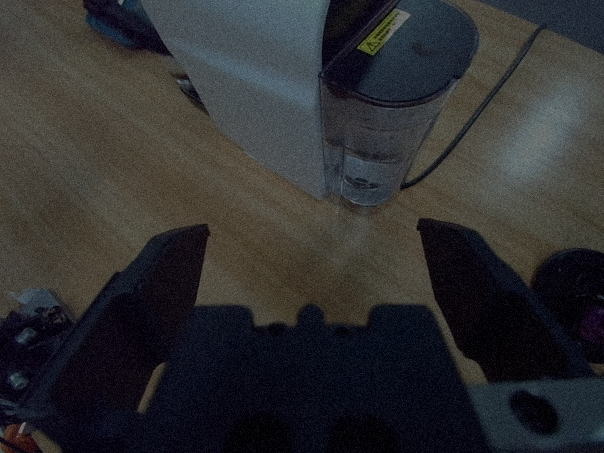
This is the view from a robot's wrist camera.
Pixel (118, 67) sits 435 mm from the camera.
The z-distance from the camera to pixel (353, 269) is 301 mm.
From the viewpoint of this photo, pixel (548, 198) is 310 mm away.
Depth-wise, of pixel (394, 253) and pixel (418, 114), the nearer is pixel (418, 114).
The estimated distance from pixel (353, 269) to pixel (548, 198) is 234 mm.
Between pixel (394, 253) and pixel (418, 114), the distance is 162 mm.
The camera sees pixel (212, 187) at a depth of 348 mm.
